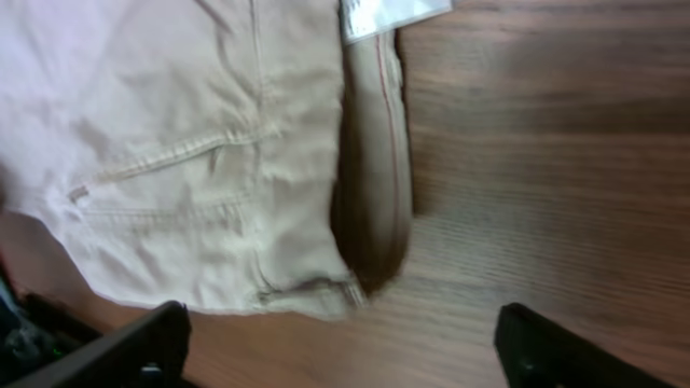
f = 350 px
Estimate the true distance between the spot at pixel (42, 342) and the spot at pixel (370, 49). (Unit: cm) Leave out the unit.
52
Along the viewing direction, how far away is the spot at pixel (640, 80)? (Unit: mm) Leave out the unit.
119
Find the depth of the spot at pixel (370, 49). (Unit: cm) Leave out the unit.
16
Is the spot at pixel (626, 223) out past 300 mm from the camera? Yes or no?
no
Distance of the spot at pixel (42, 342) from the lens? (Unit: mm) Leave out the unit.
420
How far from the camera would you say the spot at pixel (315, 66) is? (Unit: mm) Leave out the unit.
170
